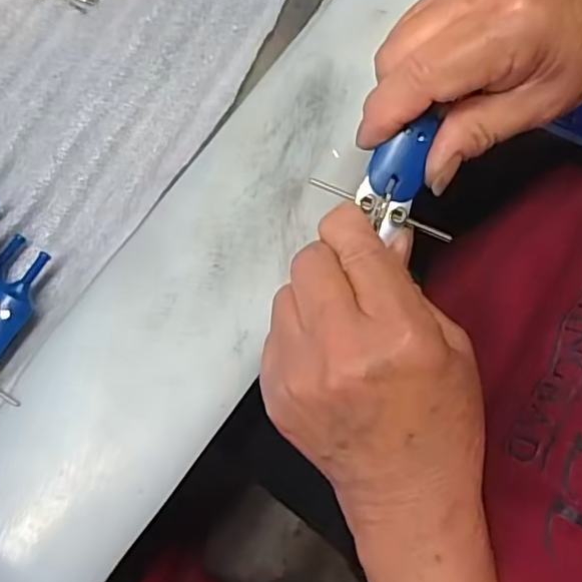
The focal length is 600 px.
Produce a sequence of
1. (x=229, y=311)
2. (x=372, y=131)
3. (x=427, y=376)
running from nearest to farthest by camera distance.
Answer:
(x=427, y=376) → (x=372, y=131) → (x=229, y=311)

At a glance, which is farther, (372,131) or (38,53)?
(38,53)

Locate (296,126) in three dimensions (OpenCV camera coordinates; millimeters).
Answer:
(3, -88, 314)

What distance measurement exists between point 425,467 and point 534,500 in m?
0.041

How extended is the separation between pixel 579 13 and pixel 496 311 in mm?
147

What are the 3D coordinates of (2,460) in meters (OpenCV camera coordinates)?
(-0.131, 0.075, 0.284)

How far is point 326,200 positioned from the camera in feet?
1.026

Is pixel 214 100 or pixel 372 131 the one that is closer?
pixel 372 131

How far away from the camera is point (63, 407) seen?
29.1 cm

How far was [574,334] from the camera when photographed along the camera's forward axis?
230mm

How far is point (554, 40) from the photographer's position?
197 mm

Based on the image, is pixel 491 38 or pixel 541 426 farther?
pixel 541 426

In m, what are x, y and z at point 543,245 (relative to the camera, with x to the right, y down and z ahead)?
(0.126, -0.023, 0.298)

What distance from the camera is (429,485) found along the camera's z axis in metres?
0.208

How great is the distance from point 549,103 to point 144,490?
23.8cm

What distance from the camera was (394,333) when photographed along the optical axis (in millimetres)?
189

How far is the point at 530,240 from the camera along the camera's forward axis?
1.022 ft

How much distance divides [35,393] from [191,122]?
0.506ft

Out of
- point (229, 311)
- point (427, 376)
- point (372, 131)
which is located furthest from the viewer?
point (229, 311)

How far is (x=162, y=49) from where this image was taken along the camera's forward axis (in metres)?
0.323

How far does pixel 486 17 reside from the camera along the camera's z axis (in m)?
0.193

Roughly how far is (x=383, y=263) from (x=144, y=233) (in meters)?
0.144

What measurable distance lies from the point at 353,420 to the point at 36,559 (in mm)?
174
